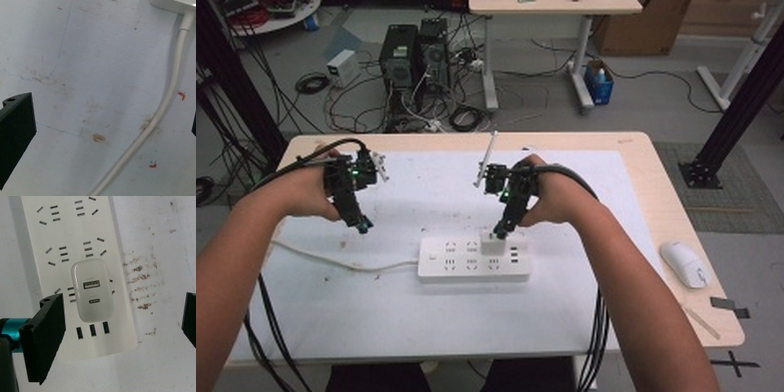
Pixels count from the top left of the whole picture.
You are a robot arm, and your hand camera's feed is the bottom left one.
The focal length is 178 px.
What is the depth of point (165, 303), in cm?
21.3
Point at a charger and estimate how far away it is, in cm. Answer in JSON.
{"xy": [92, 291], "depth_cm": 18.3}
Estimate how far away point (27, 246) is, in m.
0.209
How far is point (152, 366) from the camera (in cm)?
21.5
